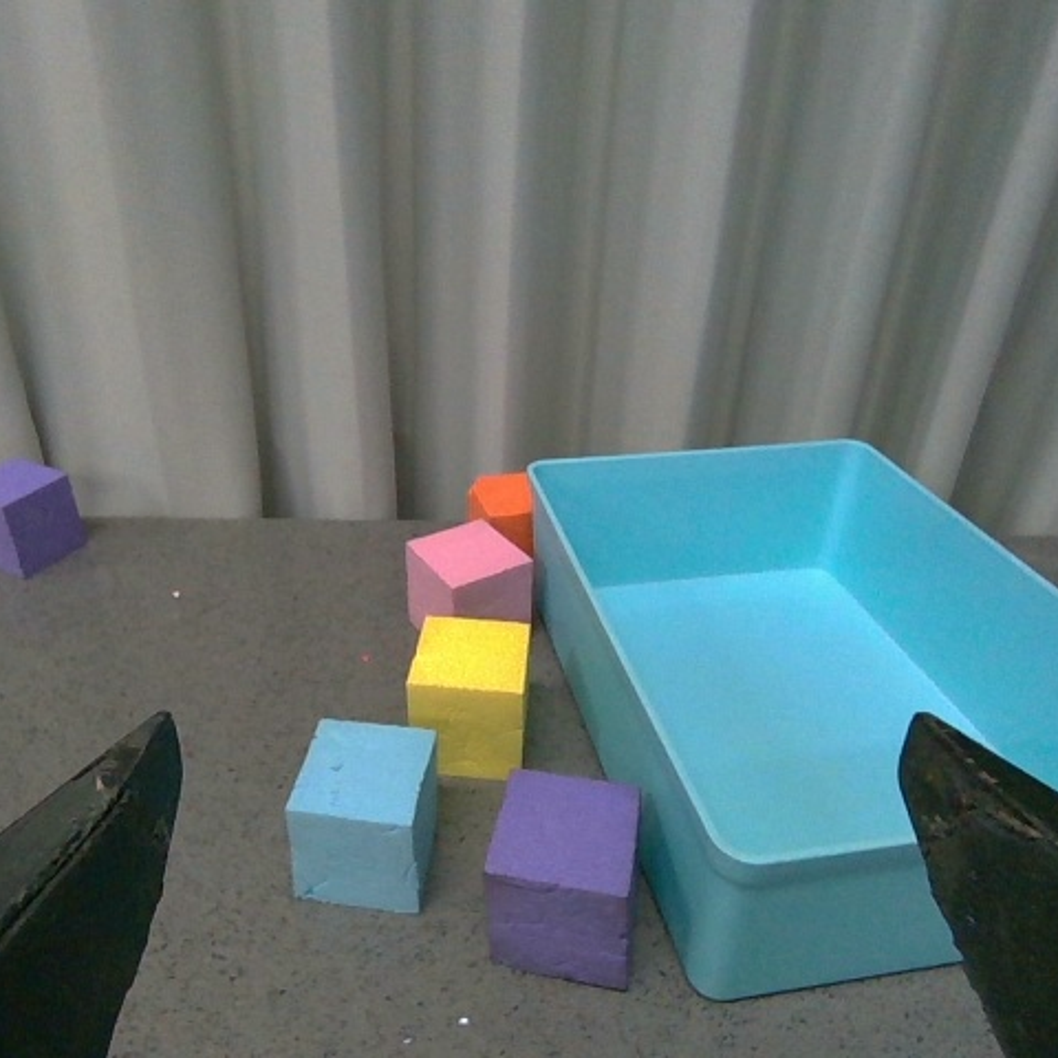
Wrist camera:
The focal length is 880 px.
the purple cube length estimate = 3 inches
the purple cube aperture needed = 2 inches
